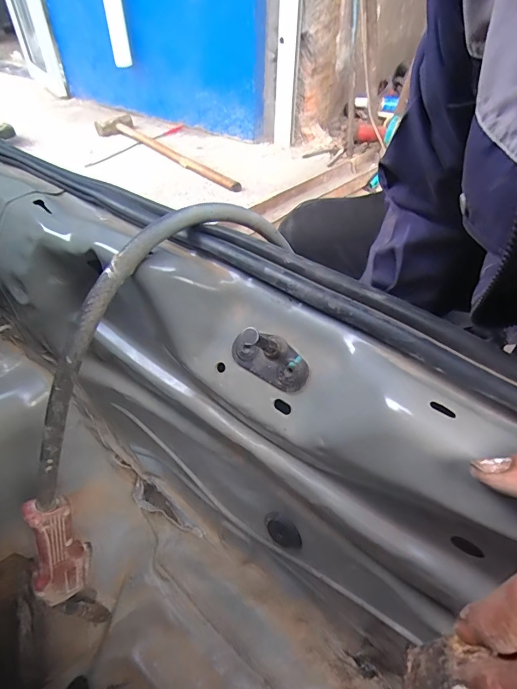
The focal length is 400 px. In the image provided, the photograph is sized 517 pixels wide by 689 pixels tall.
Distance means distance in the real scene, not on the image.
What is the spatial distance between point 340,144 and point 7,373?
1.67 metres

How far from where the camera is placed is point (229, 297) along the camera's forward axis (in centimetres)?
33.6

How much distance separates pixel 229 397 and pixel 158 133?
6.261ft

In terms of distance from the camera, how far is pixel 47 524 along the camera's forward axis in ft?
1.21

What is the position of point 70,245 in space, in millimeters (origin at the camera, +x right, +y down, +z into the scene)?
(-171, -90, 363)

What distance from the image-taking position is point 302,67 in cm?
155.6

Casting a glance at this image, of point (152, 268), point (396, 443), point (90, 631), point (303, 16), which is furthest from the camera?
point (303, 16)

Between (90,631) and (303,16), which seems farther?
(303,16)

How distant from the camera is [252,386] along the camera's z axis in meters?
0.32

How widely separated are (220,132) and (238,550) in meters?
1.78

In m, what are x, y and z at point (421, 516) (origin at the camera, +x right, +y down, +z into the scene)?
(0.107, 0.113, 0.262)

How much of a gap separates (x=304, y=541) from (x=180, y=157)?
5.172 ft

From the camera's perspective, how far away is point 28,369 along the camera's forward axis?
0.54 metres

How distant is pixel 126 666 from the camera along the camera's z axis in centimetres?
49.5

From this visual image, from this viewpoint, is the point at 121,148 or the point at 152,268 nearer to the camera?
the point at 152,268

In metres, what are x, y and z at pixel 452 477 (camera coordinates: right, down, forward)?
(0.105, 0.072, 0.217)

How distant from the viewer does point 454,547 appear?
0.867 feet

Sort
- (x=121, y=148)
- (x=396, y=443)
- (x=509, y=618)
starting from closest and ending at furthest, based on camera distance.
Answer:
1. (x=509, y=618)
2. (x=396, y=443)
3. (x=121, y=148)

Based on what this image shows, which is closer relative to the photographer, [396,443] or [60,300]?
[396,443]

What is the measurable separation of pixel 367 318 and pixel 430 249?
195mm

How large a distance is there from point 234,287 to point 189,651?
466mm

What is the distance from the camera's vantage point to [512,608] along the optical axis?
0.504 feet

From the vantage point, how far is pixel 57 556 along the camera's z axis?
0.40 m
